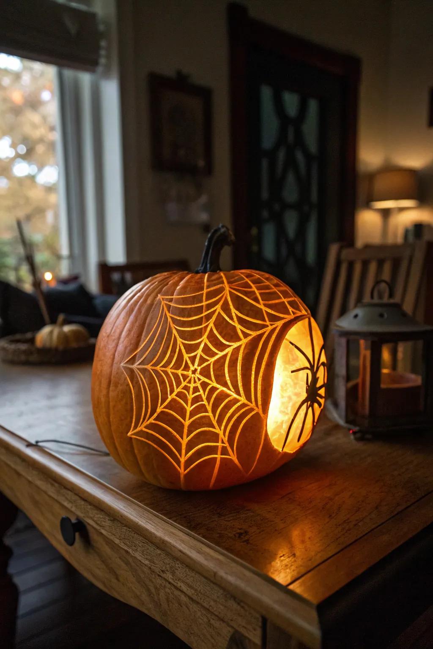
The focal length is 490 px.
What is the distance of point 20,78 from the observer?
2596 millimetres

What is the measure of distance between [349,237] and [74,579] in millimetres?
3395

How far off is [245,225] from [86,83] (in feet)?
4.17

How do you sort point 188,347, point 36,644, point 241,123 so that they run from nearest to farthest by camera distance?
point 188,347
point 36,644
point 241,123

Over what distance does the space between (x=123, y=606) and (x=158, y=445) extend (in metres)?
0.95

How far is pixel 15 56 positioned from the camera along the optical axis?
2.49 metres

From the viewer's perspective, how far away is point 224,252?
10.3 feet

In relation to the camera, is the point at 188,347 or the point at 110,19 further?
the point at 110,19

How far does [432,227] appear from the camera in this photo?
4.09m

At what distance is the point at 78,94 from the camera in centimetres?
282

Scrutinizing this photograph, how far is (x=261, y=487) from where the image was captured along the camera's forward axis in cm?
52

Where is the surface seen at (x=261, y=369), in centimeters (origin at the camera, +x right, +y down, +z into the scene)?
(4, 4, 48)

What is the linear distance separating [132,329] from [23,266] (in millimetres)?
2430

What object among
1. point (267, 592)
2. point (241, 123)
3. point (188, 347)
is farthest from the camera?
point (241, 123)

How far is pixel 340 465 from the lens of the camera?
563 millimetres

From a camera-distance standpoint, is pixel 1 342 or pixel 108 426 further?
pixel 1 342

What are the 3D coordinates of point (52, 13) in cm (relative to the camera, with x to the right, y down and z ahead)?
(-83, -157, 247)

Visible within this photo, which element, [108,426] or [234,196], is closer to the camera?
[108,426]

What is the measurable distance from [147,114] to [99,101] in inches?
11.2

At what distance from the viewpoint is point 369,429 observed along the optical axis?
65 cm

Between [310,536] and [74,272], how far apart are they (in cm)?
275

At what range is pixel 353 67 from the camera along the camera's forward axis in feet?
12.9

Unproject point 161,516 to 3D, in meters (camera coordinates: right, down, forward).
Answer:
(-0.05, 0.18, 0.45)
